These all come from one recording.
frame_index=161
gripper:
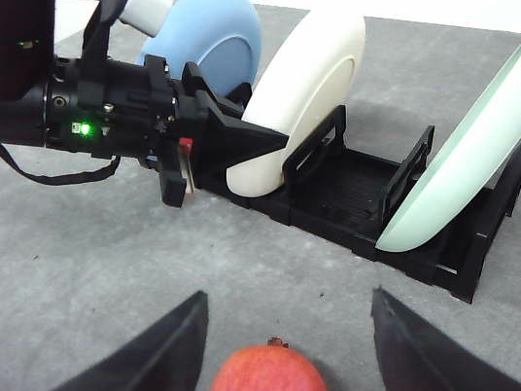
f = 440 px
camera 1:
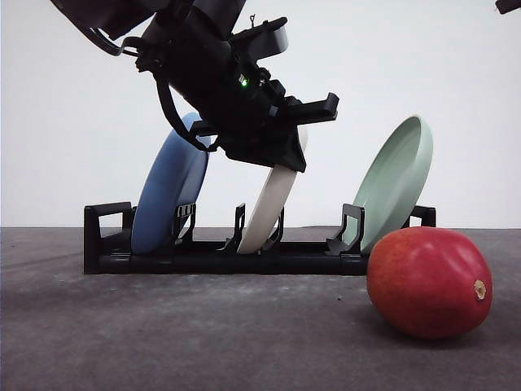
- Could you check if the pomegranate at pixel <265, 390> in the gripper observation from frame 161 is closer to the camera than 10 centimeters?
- nope
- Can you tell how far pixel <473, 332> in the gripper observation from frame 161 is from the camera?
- 31.8 centimeters
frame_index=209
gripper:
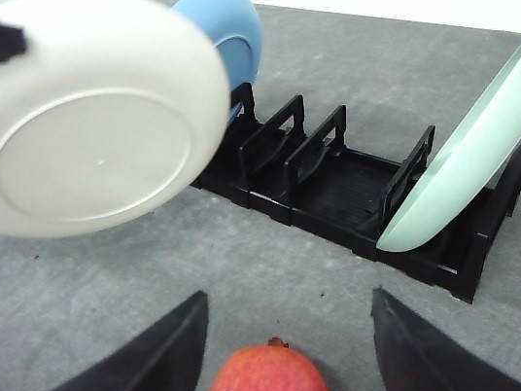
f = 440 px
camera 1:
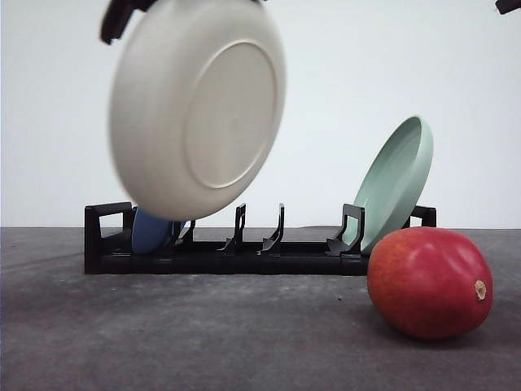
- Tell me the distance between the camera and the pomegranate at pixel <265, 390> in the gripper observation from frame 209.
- 24.7 centimeters
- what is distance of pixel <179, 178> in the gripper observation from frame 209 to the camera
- 35.3 centimeters
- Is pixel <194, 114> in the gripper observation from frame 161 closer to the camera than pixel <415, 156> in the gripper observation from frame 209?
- yep
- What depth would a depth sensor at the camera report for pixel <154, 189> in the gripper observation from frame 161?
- 50.8 centimeters
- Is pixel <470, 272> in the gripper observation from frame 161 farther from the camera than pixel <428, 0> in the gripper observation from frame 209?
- nope
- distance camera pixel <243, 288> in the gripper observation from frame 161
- 38.7 centimeters
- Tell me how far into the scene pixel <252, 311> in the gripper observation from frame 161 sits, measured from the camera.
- 36.8 centimeters
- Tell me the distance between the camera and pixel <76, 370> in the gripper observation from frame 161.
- 36.1 centimeters
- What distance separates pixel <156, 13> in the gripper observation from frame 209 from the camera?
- 27.4 centimeters
